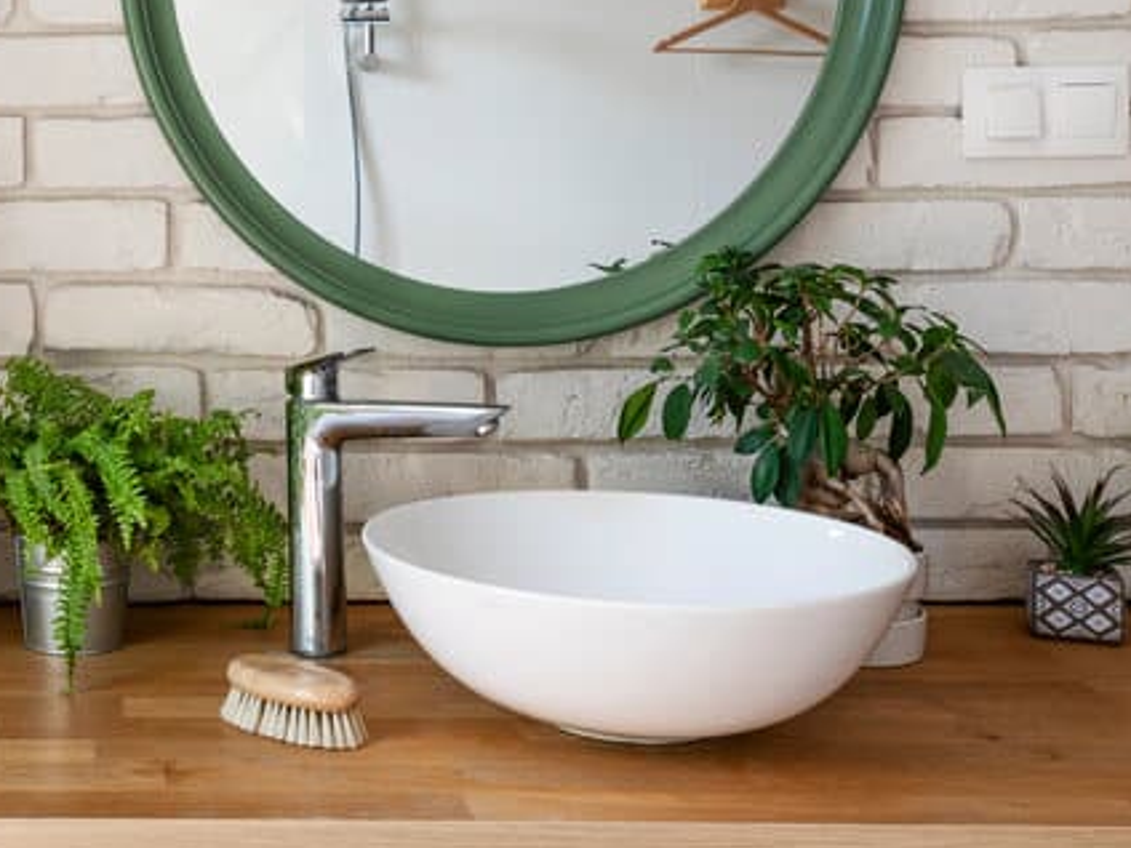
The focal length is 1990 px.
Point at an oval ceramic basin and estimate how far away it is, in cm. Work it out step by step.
Pixel: (636, 604)
Edge pixels: (385, 582), (886, 625)
Size in pixels = sqrt((886 - 385)^2 + (625 - 582)^2) = 503 px
Physical size: about 35.2 cm
Depth = focal length * physical size / size in pixels = 1990 * 35.2 / 503 = 139.3 cm
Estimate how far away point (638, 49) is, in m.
1.779
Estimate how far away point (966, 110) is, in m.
1.790
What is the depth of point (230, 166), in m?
1.785
